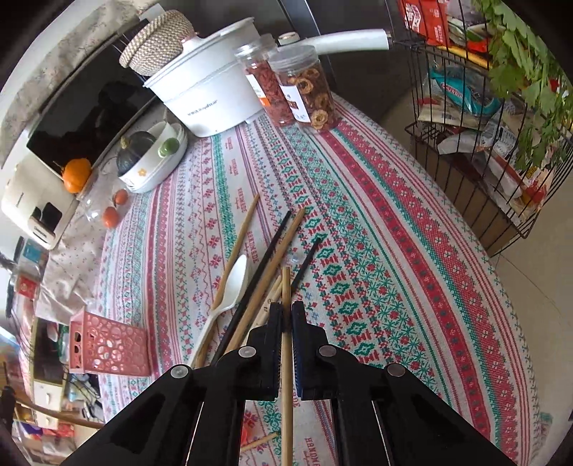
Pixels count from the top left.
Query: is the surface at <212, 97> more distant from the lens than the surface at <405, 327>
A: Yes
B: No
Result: A: Yes
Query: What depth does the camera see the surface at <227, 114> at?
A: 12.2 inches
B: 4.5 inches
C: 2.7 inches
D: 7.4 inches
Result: A: 12.2 inches
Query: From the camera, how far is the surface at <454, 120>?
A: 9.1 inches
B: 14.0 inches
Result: A: 9.1 inches
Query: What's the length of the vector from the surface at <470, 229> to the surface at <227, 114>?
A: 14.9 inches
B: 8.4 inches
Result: A: 14.9 inches
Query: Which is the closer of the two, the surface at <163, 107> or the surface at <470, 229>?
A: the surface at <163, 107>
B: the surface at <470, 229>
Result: B: the surface at <470, 229>
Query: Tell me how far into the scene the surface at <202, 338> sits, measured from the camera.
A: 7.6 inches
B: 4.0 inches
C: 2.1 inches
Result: A: 7.6 inches
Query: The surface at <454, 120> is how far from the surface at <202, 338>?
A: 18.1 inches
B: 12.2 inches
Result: A: 18.1 inches
